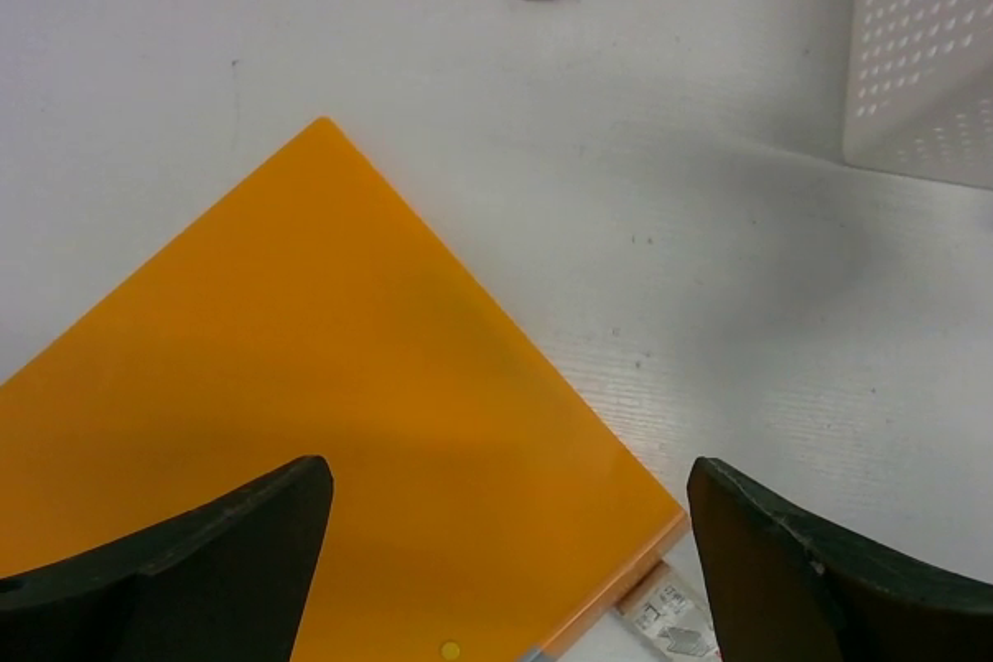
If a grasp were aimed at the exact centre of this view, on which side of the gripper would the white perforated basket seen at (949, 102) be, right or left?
right
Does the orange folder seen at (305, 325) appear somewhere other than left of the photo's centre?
no
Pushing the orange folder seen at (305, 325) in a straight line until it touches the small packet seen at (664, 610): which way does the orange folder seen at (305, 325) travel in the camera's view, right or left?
right
